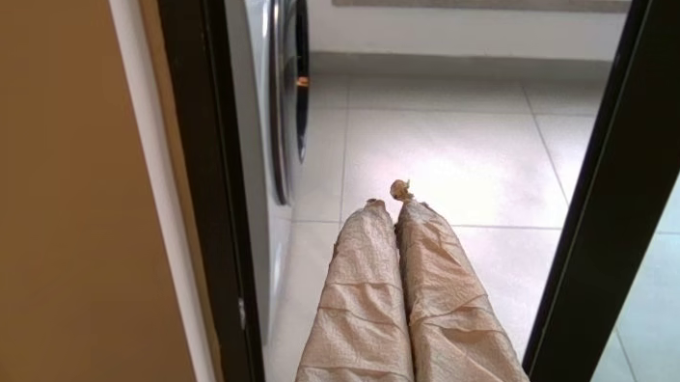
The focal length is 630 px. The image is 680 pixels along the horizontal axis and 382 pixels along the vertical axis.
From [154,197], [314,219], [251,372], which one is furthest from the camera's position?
[314,219]

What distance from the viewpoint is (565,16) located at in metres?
1.97

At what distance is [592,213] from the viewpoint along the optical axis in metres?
0.65

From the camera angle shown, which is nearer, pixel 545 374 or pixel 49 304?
pixel 49 304

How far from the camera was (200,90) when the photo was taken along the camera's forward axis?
1.705 feet

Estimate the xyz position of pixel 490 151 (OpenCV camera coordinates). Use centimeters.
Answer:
(42.5, -10.7, 179.1)

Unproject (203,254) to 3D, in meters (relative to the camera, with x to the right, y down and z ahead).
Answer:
(-0.135, 0.063, 0.618)

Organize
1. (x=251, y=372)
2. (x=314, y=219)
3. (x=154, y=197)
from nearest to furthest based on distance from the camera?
1. (x=154, y=197)
2. (x=251, y=372)
3. (x=314, y=219)

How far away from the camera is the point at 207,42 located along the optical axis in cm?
50.3

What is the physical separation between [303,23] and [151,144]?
0.85 m

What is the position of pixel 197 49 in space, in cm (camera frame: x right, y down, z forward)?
(-11.1, -10.8, 50.0)

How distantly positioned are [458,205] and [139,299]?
3.949 feet

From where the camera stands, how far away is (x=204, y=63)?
508 millimetres

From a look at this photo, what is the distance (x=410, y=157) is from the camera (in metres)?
1.79

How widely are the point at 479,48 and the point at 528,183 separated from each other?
0.57 metres

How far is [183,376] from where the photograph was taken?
601 millimetres

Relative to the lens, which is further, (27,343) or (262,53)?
(262,53)

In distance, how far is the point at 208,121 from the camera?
0.54 metres

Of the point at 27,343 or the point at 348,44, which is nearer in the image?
the point at 27,343

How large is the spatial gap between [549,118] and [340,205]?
2.383 feet

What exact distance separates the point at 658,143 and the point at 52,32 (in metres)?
0.52

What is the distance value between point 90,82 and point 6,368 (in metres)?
0.33

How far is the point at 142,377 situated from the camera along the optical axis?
59.9cm
